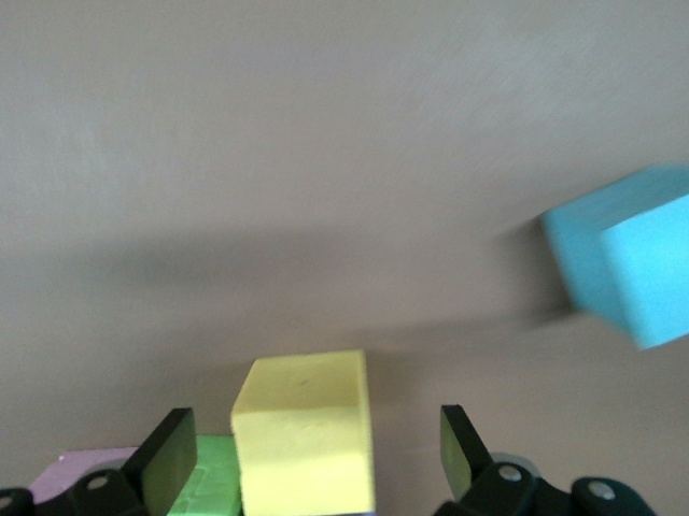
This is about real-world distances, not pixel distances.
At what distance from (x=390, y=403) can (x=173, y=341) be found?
5.32 inches

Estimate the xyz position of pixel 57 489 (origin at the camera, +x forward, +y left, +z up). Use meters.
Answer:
(0.238, 0.167, -0.133)

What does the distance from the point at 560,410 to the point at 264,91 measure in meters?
0.253

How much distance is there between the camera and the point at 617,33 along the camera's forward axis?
209 millimetres

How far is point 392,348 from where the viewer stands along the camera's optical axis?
24.6 cm

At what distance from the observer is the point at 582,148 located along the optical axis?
0.726 ft

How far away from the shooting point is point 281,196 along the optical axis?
0.749 feet

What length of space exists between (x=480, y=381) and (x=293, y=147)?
0.571ft

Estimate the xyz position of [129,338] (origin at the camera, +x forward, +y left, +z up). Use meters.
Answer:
(0.247, 0.130, -0.047)

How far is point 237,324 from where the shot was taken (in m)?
0.243

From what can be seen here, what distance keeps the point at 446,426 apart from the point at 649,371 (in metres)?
0.184

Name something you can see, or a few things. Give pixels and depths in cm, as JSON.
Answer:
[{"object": "green block", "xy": [207, 482], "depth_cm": 21.5}]

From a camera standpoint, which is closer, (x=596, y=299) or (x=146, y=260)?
(x=596, y=299)

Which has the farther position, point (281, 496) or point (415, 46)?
point (415, 46)

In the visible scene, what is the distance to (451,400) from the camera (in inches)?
9.94

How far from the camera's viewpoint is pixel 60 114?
0.222m

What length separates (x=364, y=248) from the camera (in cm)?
23.4
